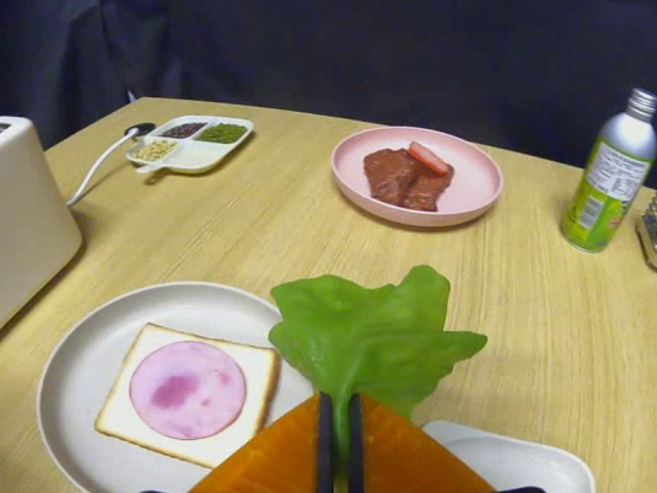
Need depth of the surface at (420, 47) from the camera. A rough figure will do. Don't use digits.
Five hundred forty-six millimetres
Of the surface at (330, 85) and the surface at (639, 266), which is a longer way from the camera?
The surface at (330, 85)
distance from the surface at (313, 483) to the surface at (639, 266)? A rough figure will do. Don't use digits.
Three hundred ninety-nine millimetres
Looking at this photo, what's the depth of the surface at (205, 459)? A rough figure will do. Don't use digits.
One hundred eighty-seven millimetres
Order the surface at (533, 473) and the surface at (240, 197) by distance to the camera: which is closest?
The surface at (533, 473)
